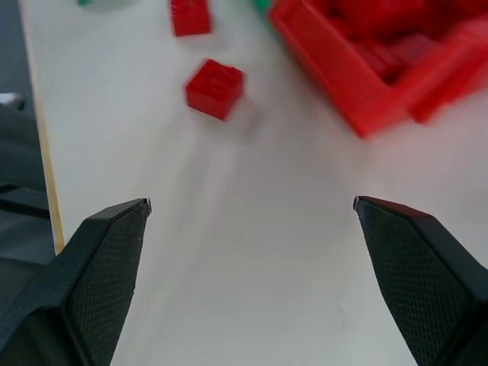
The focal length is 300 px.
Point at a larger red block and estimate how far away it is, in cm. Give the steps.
Position in the image: (216, 88)
Endpoints: (204, 112), (224, 65)
Apparent size = √((224 - 204)² + (112 - 65)²) = 51 px
Actual size ≈ 3.3 cm
Depth = focal length · actual size / apparent size = 300 · 3.3 / 51 = 19.4 cm
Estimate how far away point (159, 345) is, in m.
0.135
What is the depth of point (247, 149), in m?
0.198
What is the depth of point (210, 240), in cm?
16.8
